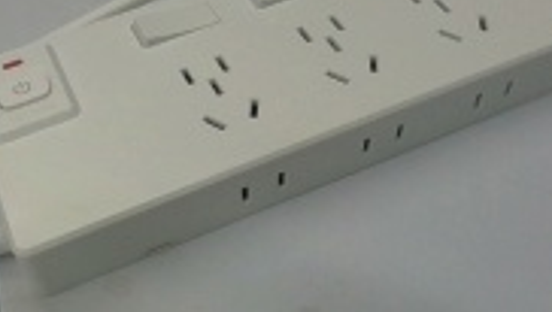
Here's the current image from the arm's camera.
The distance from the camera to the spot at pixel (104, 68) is 22 centimeters.
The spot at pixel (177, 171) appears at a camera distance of 20 centimeters.
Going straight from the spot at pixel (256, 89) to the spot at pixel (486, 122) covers 9 centimeters.
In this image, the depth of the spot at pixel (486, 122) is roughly 24 centimeters.
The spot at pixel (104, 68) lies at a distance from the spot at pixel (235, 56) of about 4 centimeters.
